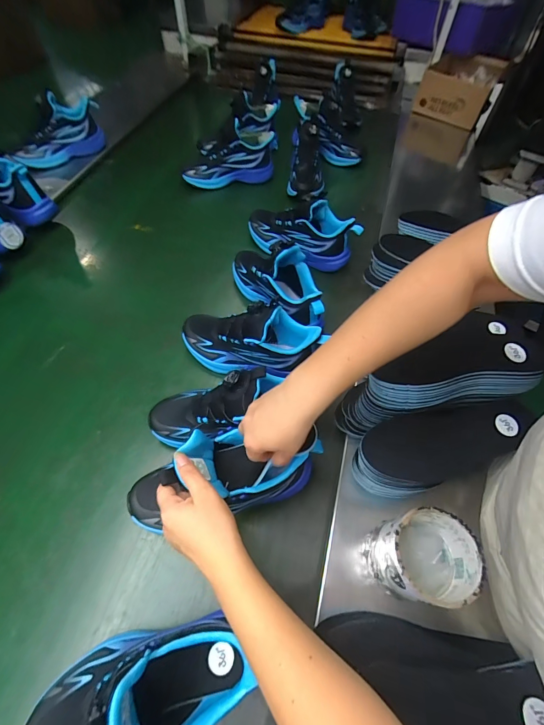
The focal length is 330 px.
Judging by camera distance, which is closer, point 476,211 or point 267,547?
point 267,547

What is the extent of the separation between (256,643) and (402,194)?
1.458m

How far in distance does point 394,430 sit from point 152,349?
444 millimetres

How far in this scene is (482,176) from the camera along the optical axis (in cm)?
123.1

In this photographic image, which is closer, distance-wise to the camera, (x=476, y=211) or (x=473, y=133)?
(x=473, y=133)

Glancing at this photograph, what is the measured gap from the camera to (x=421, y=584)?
0.354 meters

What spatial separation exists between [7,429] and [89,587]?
0.897 feet

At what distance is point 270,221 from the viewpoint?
0.734 metres

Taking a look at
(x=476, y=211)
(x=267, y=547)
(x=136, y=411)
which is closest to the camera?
(x=267, y=547)

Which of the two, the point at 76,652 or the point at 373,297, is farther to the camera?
the point at 76,652

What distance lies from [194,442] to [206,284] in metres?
0.446

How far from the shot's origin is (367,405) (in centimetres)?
44.1

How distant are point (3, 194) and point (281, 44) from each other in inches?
59.76

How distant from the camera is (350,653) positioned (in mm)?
299

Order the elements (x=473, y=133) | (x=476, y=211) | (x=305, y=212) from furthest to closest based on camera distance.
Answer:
(x=476, y=211), (x=473, y=133), (x=305, y=212)

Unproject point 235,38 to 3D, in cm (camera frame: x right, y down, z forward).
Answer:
(-15.3, -134.2, 138.3)

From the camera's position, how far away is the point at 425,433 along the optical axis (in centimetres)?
40.9

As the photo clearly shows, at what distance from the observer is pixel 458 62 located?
1380 mm

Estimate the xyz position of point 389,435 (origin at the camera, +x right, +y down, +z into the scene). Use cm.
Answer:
(14.3, 8.9, 40.6)

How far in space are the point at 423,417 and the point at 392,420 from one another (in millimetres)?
41

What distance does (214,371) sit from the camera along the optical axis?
575 mm

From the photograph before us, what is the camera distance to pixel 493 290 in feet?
0.884

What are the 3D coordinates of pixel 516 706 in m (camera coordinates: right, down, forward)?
(0.196, 0.276, 0.268)
